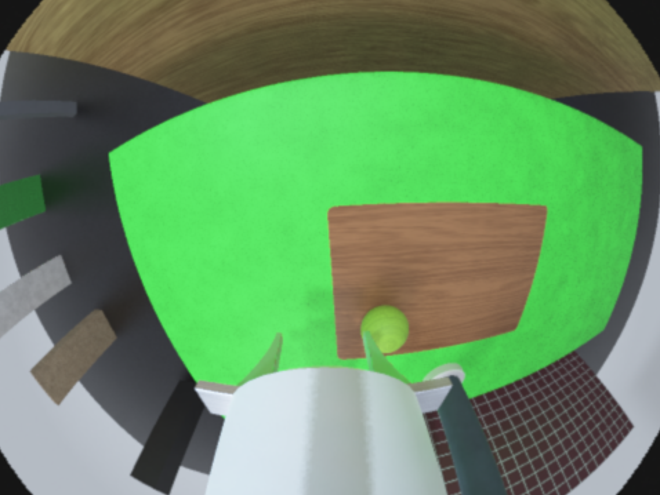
**Which sits closer to the camera, the surface at (497, 185) or the surface at (579, 316), in this frame?
A) the surface at (497, 185) B) the surface at (579, 316)**
A)

**The ball near (385, 327) or the surface at (289, 319): which one is farther away from the camera?
A) the surface at (289, 319) B) the ball near (385, 327)**
A)

**Could you estimate how far the surface at (396, 304) is from the camera?
A) 0.328m B) 0.155m**
A)

**does the surface at (207, 171) sit further than 0.15m away from the lens
A) No B) Yes**
B)

**From this vantage point, how far off is the surface at (416, 80)?
A) 0.125m B) 0.733m C) 0.407m D) 0.226m**
D)

**In three-dimensional space, how far apart are the ball near (385, 327) and the surface at (497, 185)?
A) 0.502m B) 0.251m**
B)

**I'd like the distance from the camera to the surface at (336, 160).
A) 0.096m B) 0.159m C) 0.263m**
C)

